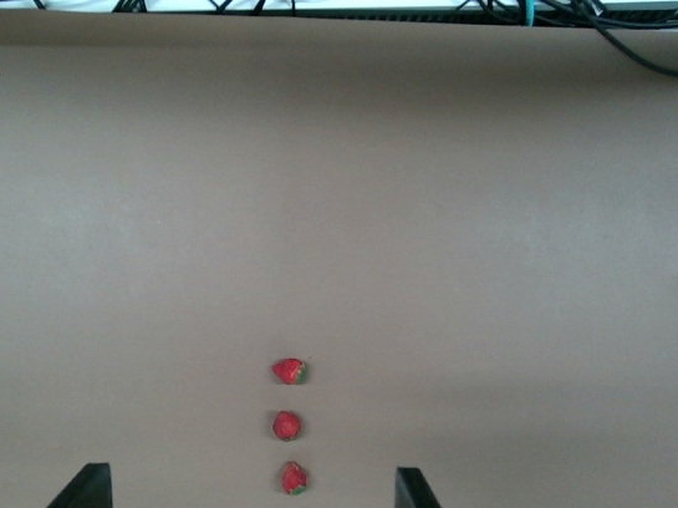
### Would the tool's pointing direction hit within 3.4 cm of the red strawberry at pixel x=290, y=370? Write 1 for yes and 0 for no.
0

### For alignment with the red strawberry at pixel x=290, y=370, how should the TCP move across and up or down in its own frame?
1.6 cm right, 6.6 cm down

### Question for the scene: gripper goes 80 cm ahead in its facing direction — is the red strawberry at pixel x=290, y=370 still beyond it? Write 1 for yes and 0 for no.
0

